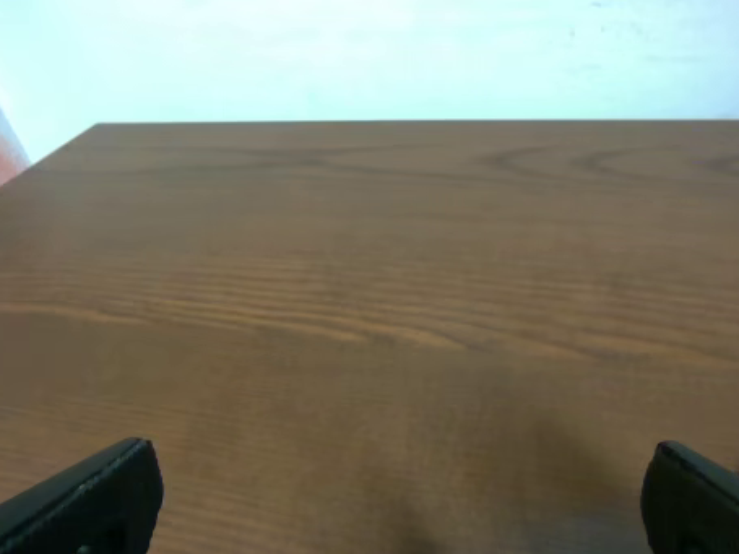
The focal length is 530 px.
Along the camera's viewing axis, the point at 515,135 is 22 in out.
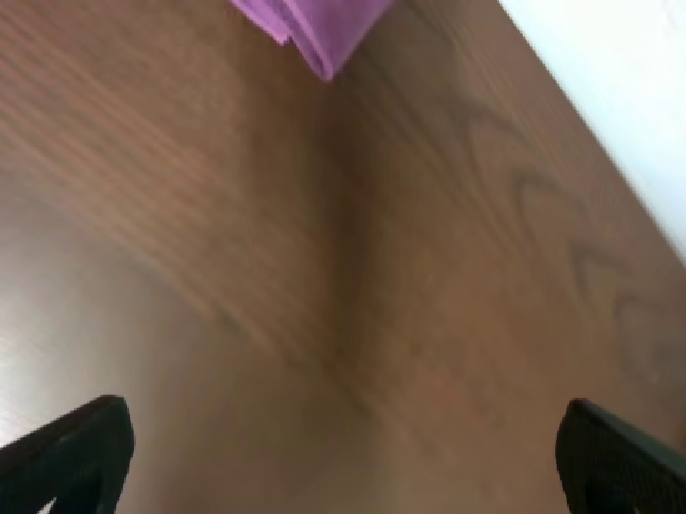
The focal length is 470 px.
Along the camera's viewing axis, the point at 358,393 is 15 in out.
